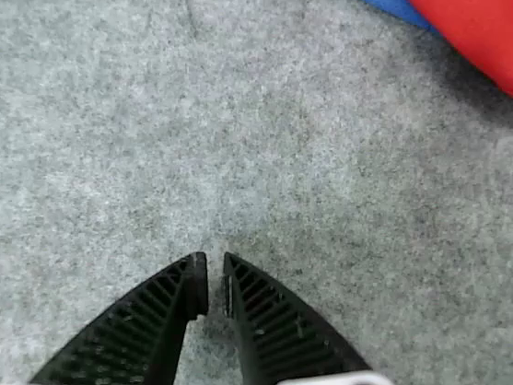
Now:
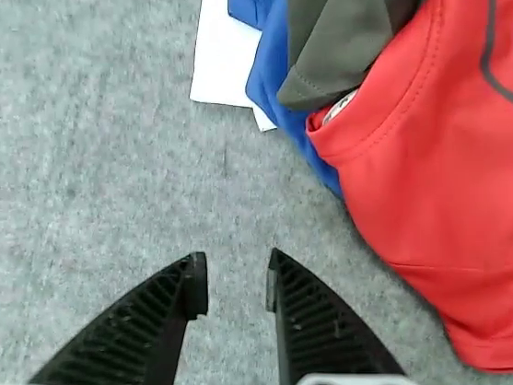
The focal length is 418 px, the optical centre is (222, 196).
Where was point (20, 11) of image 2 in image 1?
out of view
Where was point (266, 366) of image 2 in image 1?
hidden
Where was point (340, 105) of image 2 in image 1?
out of view
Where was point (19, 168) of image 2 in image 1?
out of view
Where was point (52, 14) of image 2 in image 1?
out of view
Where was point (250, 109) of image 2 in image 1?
out of view
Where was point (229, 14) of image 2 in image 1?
out of view
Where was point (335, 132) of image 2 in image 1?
out of view
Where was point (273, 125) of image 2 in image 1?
out of view
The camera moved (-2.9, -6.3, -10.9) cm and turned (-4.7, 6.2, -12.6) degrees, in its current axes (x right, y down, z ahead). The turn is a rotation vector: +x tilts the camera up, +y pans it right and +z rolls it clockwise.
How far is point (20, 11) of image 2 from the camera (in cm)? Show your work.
In image 1: out of view, so can't triangulate
Depth by eye ~ 25.3 cm
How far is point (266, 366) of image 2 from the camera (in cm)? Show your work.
In image 1: hidden, so can't triangulate
Depth by eye ~ 24.6 cm
